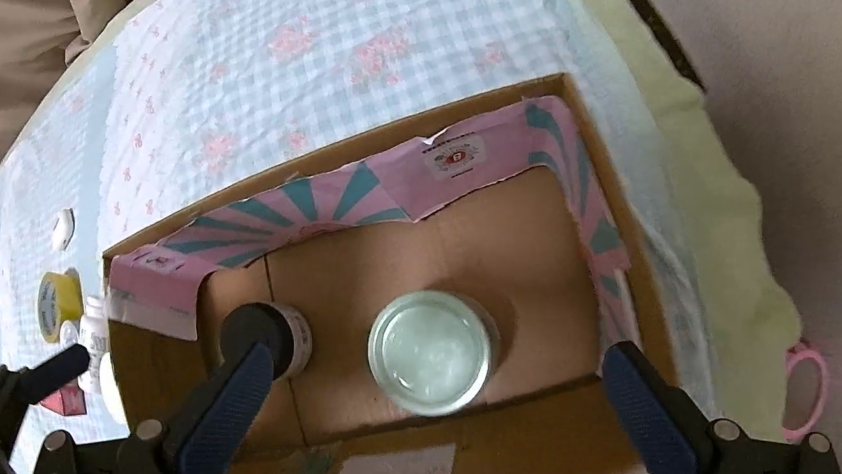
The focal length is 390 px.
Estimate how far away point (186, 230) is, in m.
0.201
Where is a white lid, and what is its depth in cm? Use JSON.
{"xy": [428, 349], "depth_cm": 20.1}
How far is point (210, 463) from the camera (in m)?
0.065
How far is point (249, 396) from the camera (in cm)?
8.9
